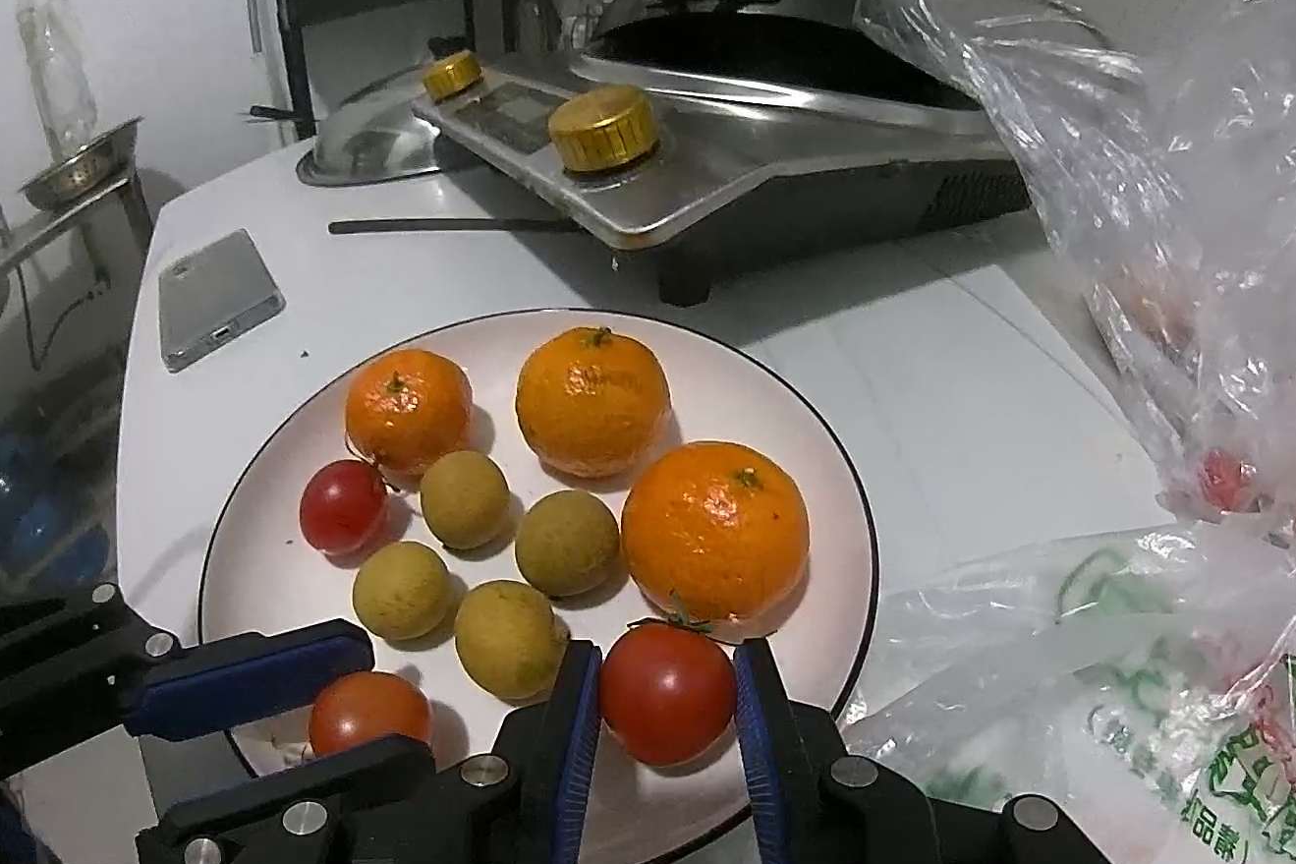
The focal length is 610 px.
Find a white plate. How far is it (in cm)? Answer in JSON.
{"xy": [267, 580], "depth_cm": 14.4}
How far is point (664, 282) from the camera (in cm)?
25.3
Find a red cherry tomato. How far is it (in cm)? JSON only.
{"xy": [665, 686], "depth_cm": 11.0}
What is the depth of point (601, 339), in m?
0.163
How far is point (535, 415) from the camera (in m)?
0.163
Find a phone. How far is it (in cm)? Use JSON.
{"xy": [218, 291], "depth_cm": 27.3}
